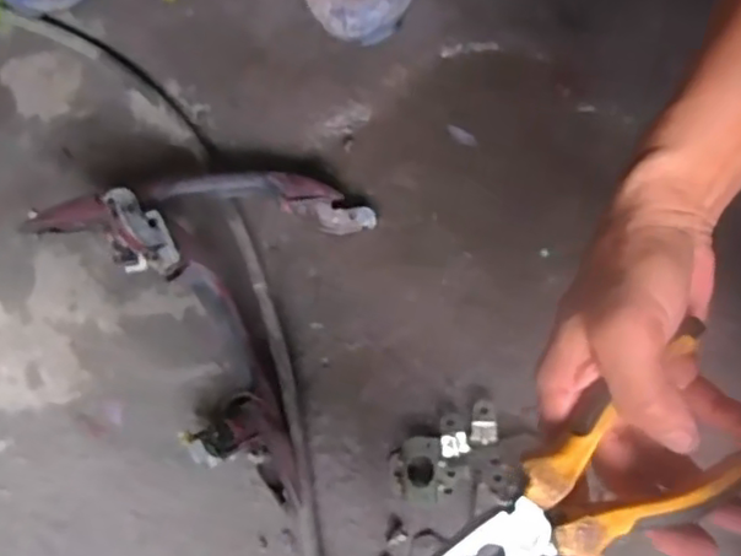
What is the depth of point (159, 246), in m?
0.571
